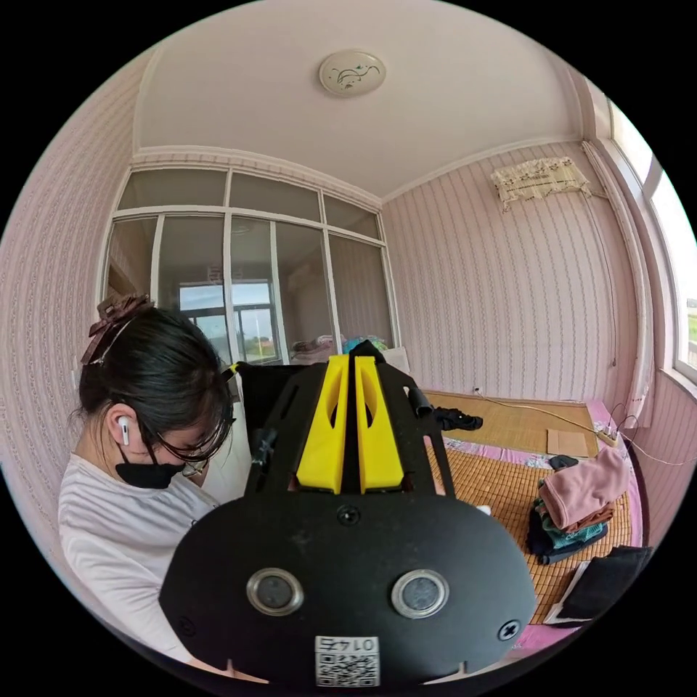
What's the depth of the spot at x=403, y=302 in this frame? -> around 2.716 m
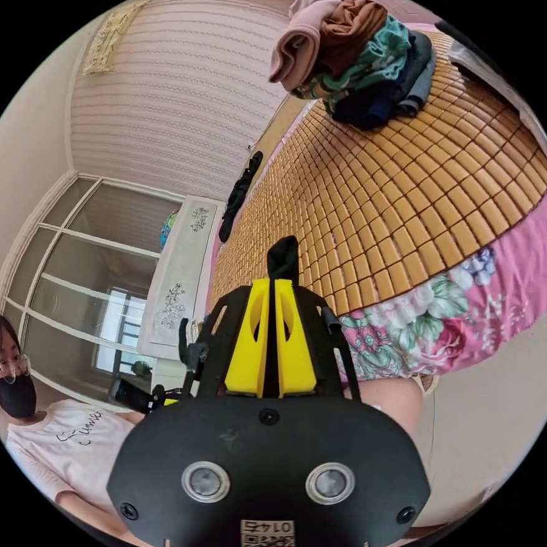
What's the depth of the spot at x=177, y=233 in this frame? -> around 1.822 m
